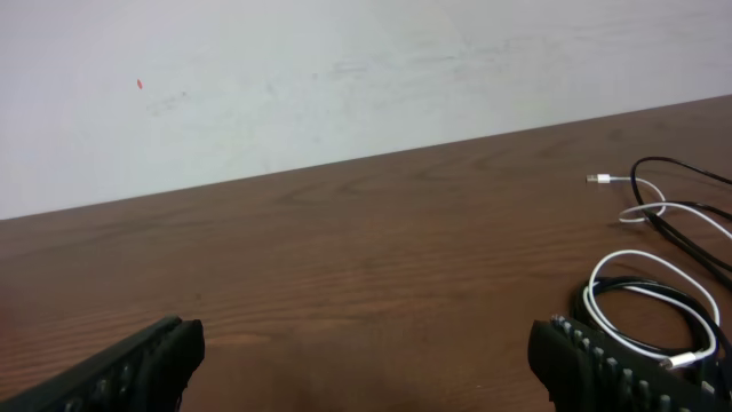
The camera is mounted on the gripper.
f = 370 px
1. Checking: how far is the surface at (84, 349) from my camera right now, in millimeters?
~326 millimeters.
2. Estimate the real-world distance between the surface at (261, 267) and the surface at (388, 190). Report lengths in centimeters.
~20.4 centimeters.
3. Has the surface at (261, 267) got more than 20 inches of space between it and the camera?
No.
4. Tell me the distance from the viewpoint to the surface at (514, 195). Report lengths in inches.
~18.5 inches.
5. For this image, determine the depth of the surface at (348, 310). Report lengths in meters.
~0.333 meters.
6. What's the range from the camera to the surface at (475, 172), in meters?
~0.533 meters.
